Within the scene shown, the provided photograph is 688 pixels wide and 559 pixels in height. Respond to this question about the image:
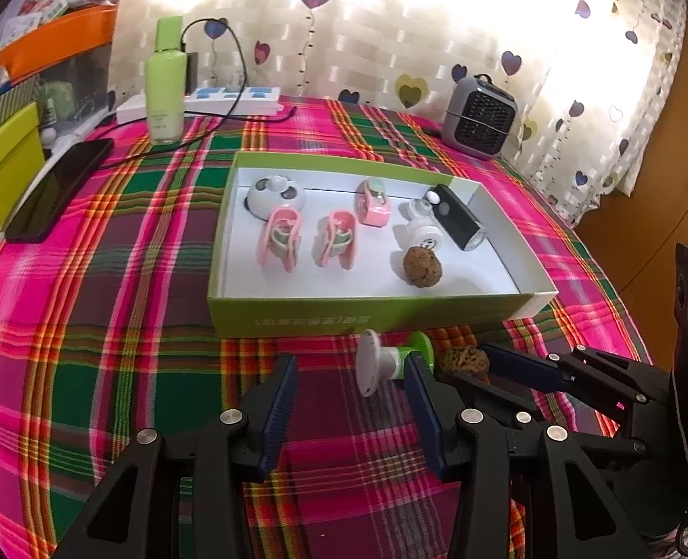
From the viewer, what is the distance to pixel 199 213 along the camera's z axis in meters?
0.203

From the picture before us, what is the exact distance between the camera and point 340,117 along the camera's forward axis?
407mm

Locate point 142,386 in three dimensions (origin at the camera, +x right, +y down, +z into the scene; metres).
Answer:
(-0.103, 0.054, 0.118)

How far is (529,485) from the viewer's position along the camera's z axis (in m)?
0.058

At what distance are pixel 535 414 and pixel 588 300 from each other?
25.5 centimetres

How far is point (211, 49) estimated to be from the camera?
374 mm

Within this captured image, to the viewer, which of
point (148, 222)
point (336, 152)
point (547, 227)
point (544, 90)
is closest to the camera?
point (148, 222)

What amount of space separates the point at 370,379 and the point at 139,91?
0.597 m

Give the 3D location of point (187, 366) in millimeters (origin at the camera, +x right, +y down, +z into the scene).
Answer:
(-81, 44, 132)

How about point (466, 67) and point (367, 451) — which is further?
point (466, 67)

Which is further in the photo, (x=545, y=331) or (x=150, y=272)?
(x=545, y=331)

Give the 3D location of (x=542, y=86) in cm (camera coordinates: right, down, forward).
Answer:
(43.6, -43.1, 43.7)

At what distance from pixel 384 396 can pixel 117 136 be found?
16.95 inches

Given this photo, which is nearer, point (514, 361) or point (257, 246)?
point (514, 361)

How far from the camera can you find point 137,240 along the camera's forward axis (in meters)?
0.175

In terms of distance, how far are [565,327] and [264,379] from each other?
255mm

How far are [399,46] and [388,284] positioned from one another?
51.0cm

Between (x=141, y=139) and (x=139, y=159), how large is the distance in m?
0.062

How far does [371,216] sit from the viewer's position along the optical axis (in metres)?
0.224

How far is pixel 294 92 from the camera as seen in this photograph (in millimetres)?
465

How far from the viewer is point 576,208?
73.4 centimetres

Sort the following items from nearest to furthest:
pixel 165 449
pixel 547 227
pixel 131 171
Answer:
pixel 165 449 < pixel 131 171 < pixel 547 227

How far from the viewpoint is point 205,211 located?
206mm
